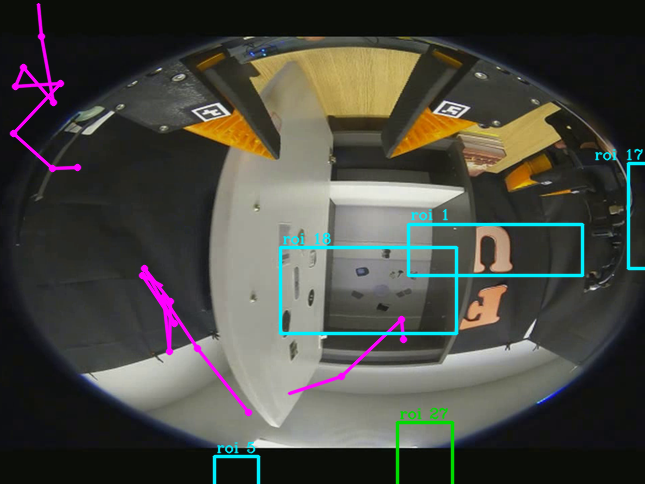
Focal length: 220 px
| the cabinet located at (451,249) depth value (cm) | 58 |
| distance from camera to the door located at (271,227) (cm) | 22 |
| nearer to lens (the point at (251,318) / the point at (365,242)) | point at (251,318) |
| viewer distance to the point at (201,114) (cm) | 7 |
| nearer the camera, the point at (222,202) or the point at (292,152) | point at (222,202) |
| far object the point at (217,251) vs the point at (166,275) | point at (166,275) |
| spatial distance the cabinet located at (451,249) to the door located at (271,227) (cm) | 59 |
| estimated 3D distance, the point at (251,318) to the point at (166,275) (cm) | 108 |
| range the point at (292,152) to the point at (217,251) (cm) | 19 |
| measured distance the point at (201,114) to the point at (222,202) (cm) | 9 |
